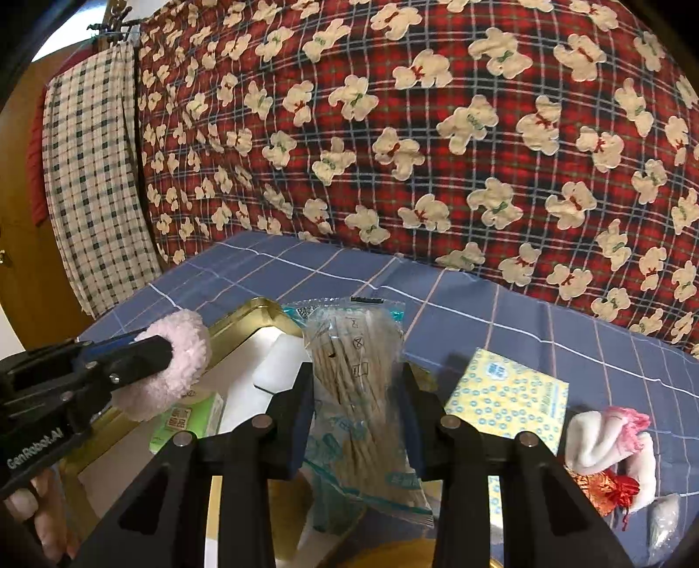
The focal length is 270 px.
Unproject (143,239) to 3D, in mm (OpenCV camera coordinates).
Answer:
(-727, -215, 708)

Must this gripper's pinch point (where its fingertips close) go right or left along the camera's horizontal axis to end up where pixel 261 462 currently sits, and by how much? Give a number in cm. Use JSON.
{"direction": "left", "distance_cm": 2.7}

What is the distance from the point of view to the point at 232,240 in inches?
21.14

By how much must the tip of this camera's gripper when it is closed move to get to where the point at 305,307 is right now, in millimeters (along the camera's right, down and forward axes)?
(-25, -33, 5)

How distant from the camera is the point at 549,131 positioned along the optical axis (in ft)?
0.677

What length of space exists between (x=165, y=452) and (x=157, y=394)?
2.75 inches

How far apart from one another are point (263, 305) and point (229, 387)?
91 millimetres

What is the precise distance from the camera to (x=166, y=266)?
782 millimetres

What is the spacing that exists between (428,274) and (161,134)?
83.1 cm

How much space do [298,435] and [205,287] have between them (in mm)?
382

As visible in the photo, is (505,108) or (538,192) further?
(538,192)

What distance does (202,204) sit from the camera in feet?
2.050

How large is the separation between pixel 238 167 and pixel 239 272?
0.781 feet

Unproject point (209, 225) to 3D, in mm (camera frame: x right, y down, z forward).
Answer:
(-400, -211, 651)

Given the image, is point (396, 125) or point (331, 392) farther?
point (396, 125)

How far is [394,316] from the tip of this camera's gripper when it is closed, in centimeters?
3.5

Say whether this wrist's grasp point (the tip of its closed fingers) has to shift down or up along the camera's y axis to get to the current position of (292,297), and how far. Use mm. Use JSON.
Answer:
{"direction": "up", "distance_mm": 41}

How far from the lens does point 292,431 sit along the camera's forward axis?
0.075 m

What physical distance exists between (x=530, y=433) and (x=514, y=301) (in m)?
0.321

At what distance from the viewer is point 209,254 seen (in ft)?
1.593

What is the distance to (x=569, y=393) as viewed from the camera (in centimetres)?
20.4

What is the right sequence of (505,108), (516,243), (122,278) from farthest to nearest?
(122,278) > (516,243) > (505,108)

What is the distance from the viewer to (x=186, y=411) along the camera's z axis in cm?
17.0

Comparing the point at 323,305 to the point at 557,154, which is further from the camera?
the point at 557,154

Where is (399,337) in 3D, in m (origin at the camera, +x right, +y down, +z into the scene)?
(0.022, 0.017, 0.123)

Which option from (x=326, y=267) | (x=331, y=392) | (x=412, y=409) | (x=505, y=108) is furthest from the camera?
(x=326, y=267)

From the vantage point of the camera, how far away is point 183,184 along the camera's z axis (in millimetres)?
608
